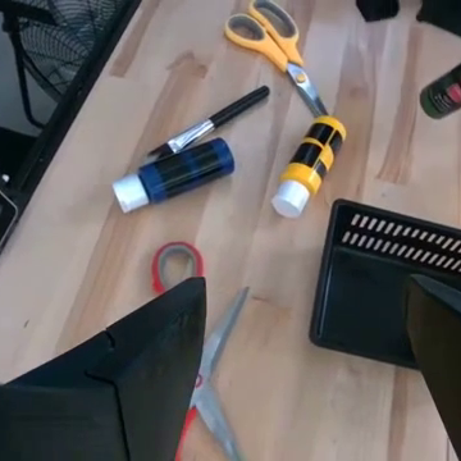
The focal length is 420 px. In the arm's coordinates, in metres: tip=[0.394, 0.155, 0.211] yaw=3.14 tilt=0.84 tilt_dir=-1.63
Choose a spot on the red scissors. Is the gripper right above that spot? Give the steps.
Red scissors: pixel (214, 347)
Going straight down, the gripper lands at: (269, 393)
Gap right in the image: about -0.041 m
Gap up in the image: about 0.030 m
Image right, in the arm's axes = (cos(yaw), sin(yaw)) = (cos(3.14), sin(3.14)) = (-1.000, 0.002)
Image up, in the arm's axes = (-sin(yaw), cos(yaw)) = (-0.002, -1.000)
Move = gap right * image right + gap up * image up = -0.041 * (-1.000, 0.002) + 0.030 * (-0.002, -1.000) = (0.041, -0.030) m
Target = tip + move = (0.394, 0.155) + (0.041, -0.030) = (0.435, 0.125) m
Length of the move = sqrt(0.041^2 + (-0.030)^2) = 0.051 m
Lined up (within 0.02 m)? 0.051 >= 0.02, so no
